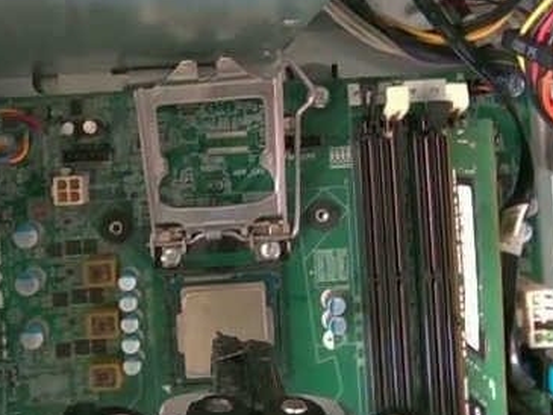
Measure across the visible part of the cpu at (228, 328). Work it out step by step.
Physical span ≈ 3.5 cm
Edges: (176, 333), (274, 325)
Apparent span = sqrt((274 - 176)^2 + (333 - 325)^2) = 98 px
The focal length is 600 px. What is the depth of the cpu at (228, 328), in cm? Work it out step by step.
Distance = focal length * physical span / apparent span = 600 * 3.5 / 98 = 21.4 cm
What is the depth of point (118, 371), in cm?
21.2
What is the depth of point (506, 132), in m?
0.22
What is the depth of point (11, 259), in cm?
22.0
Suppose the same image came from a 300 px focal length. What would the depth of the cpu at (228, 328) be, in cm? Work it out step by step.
Distance = focal length * physical span / apparent span = 300 * 3.5 / 98 = 10.7 cm
